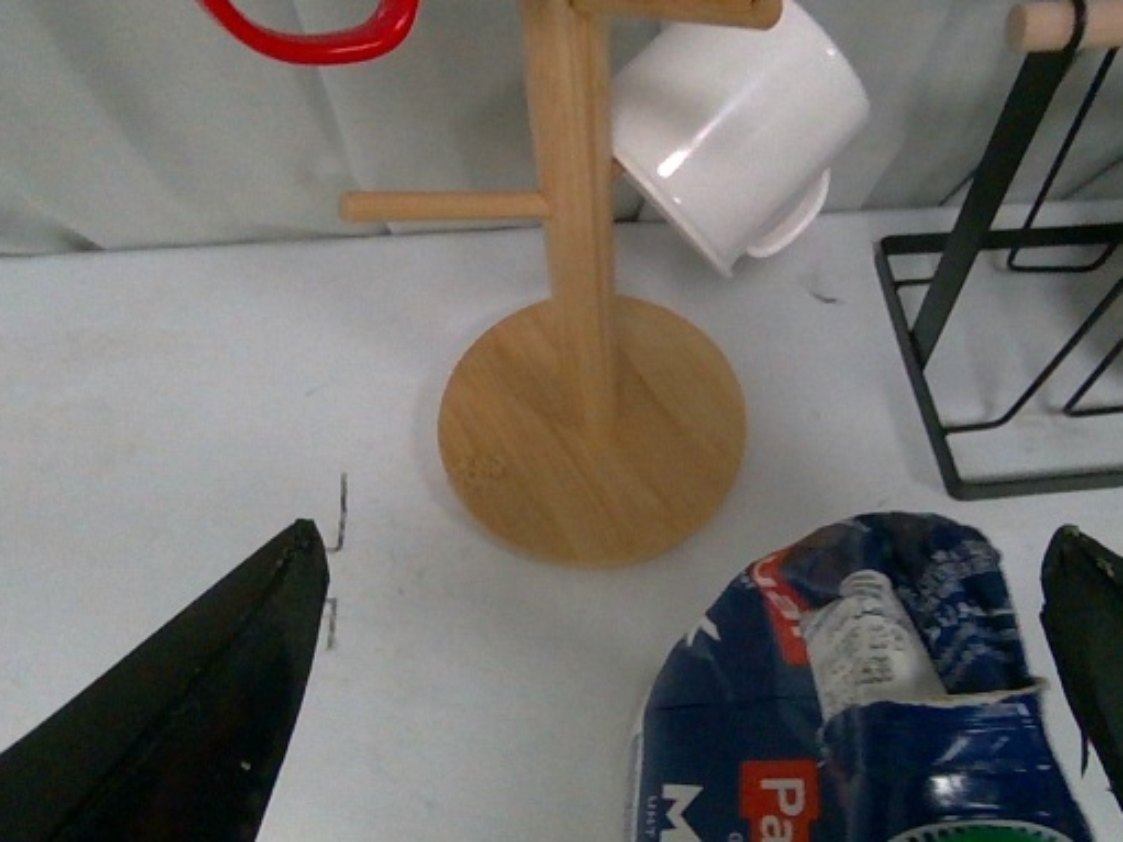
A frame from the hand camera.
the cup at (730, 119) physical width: 2.6 in.
